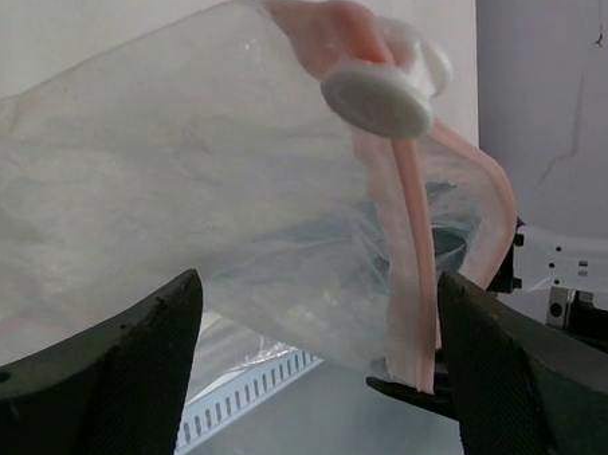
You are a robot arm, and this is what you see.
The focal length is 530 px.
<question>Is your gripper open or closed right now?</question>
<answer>Your gripper is open.</answer>
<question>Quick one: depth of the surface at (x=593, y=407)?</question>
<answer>0.061 m</answer>
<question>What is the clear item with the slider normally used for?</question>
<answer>Storing and carrying small items</answer>
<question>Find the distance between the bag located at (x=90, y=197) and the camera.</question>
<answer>0.346 m</answer>
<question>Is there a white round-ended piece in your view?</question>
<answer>Yes, there is a white round-ended piece near the top.</answer>
